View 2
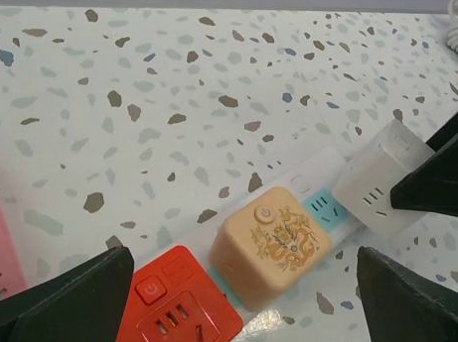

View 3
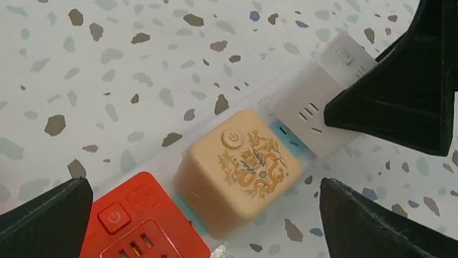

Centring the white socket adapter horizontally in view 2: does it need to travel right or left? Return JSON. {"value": "left"}
